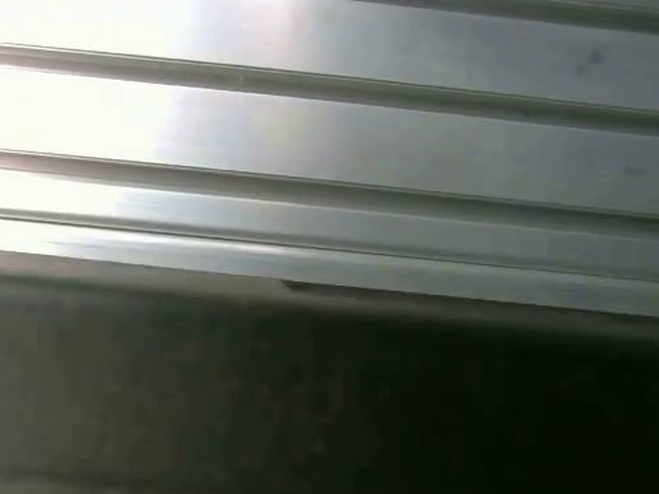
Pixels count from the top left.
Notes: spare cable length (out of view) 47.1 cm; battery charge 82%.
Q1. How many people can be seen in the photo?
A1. None

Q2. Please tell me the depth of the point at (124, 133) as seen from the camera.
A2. Approximately 7.8 inches.

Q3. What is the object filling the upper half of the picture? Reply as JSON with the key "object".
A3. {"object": "shiny silver grooved surface"}

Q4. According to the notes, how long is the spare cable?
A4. The spare cable is 47.1 cm long.

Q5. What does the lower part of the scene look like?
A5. A dark, shadowy area

